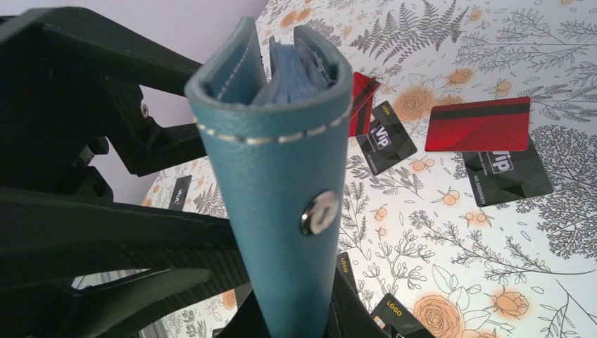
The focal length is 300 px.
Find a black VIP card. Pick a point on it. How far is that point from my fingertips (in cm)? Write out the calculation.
Where the fingertips would meet: at (305, 279), depth ≈ 9.5 cm
Black VIP card: at (508, 179), depth ≈ 25.3 cm
Forward = object depth - fingertip depth = 25.3 - 9.5 = 15.8 cm
Right of the fingertips ≈ 17.5 cm
Down from the fingertips ≈ -2.8 cm
Straight-line distance = √(forward² + right² + down²) = √(15.8² + 17.5² + (-2.8)²) = 23.7 cm
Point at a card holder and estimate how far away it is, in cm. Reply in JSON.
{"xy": [274, 140], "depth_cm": 3.5}
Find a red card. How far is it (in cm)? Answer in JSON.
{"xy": [477, 126], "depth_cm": 28.6}
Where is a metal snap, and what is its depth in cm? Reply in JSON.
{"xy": [317, 216], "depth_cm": 4.5}
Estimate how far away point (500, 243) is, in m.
0.239
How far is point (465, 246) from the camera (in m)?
0.254
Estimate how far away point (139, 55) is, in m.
0.099
